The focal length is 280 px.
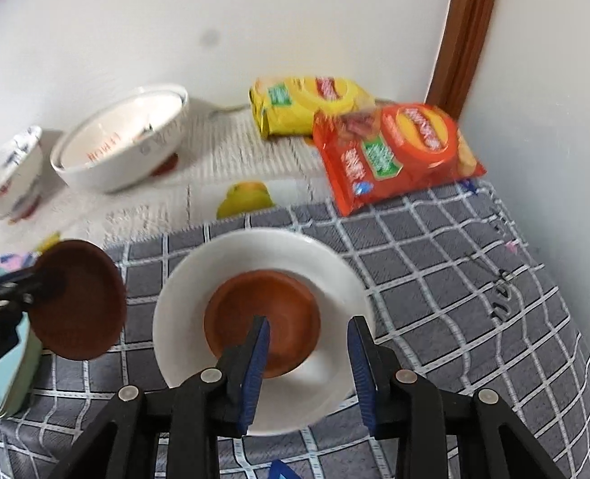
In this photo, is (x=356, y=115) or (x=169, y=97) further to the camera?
(x=169, y=97)

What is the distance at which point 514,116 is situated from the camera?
31.4 cm

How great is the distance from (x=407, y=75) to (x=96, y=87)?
53.6 cm

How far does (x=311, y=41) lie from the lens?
1.165ft

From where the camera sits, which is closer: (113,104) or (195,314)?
(195,314)

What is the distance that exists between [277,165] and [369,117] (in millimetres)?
116

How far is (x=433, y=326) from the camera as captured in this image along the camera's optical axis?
0.19 meters

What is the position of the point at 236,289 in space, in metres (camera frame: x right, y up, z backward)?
(-0.039, -0.033, -0.179)

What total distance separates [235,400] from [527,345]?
259 mm

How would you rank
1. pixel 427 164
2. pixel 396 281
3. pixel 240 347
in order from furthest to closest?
pixel 427 164
pixel 396 281
pixel 240 347

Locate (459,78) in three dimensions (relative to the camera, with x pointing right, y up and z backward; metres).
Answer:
(0.297, 0.305, -0.387)

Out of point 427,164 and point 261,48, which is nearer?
point 427,164

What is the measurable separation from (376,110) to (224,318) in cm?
25.1

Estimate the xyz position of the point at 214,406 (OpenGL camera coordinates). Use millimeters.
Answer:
(-23, -47, -66)

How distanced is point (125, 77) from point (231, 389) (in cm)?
45.0

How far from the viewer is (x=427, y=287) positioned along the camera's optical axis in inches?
8.39

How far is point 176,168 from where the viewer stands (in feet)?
1.02

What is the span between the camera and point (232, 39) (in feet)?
1.07

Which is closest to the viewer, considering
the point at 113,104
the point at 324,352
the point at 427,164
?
the point at 324,352

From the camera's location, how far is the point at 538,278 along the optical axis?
0.20 meters

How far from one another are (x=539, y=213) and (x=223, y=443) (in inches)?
19.44

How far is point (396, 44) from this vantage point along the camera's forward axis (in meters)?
0.38

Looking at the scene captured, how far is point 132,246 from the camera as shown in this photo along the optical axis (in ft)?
0.78
